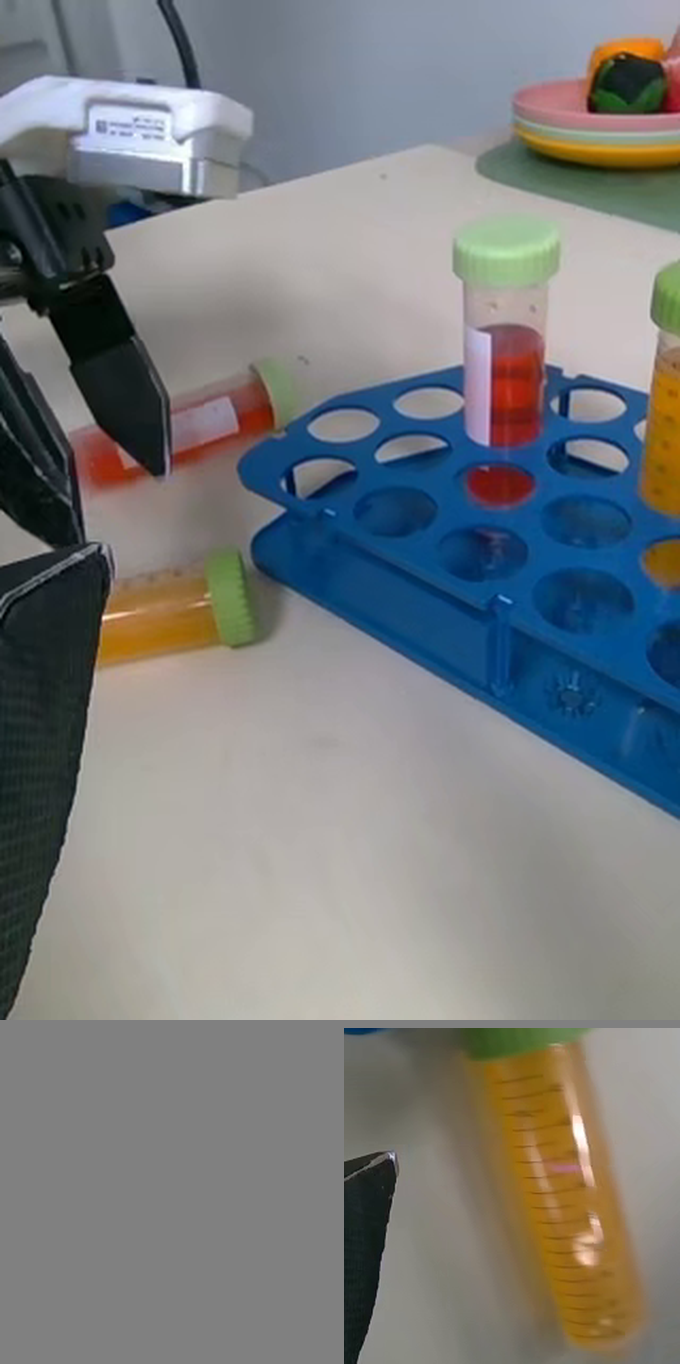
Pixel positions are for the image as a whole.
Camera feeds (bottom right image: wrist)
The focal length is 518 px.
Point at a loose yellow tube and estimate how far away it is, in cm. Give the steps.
Pixel: (557, 1202)
Edges: (500, 1180), (609, 1161)
Size in pixels = sqrt((609 - 500)^2 + (1180 - 1161)^2) = 111 px
Physical size: about 3.3 cm
Depth = focal length * physical size / size in pixels = 518 * 3.3 / 111 = 15.4 cm
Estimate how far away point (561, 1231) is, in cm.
15.2
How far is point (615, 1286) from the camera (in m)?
0.16
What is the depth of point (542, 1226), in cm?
15.3
